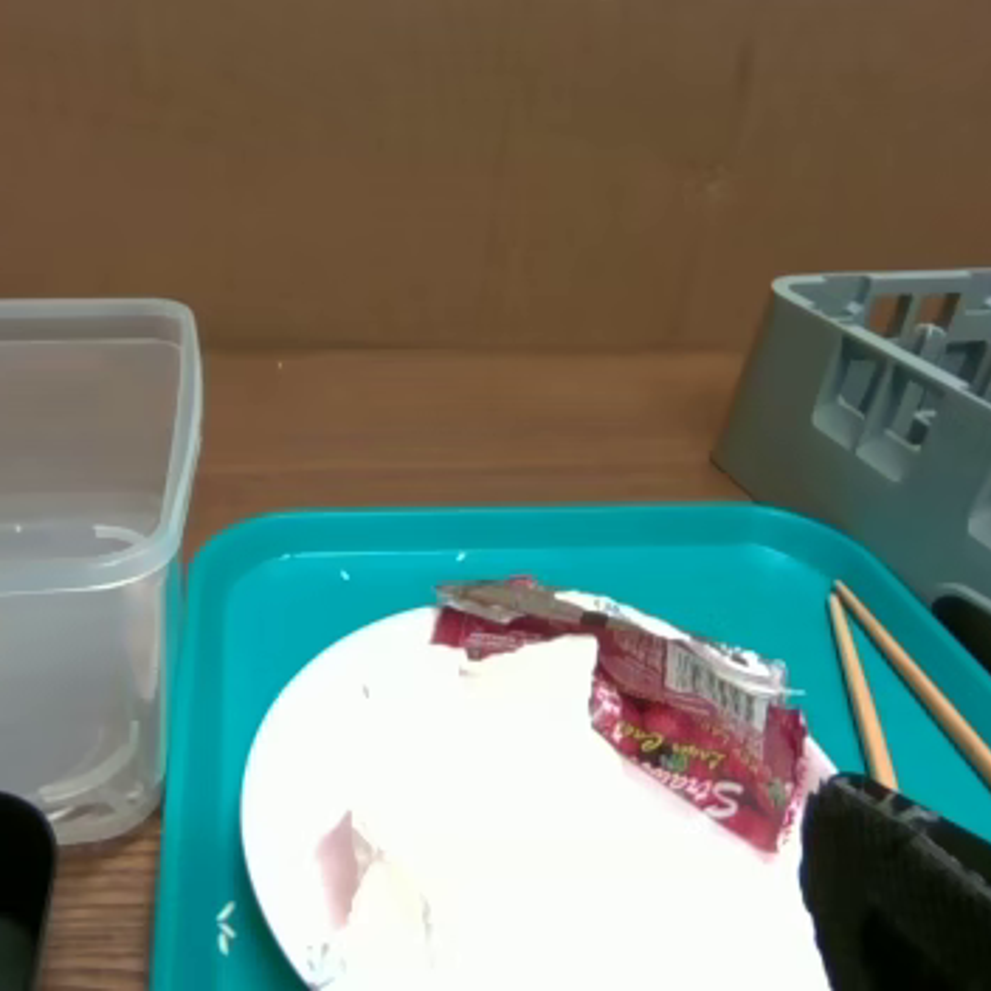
sideways offset of the teal tray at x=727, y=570 from fingertips: 16.1cm right
the teal tray z-depth: 41.5cm
